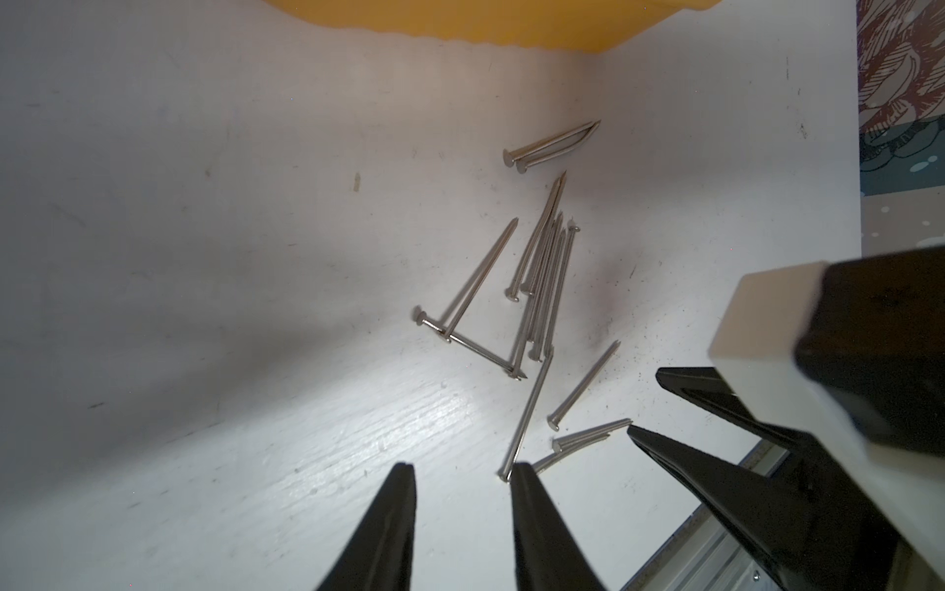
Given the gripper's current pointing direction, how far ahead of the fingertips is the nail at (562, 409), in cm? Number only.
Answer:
8.8
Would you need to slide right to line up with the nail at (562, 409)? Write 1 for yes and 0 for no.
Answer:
1
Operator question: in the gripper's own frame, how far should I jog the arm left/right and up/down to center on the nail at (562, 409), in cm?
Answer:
right by 5.8, then down by 6.5
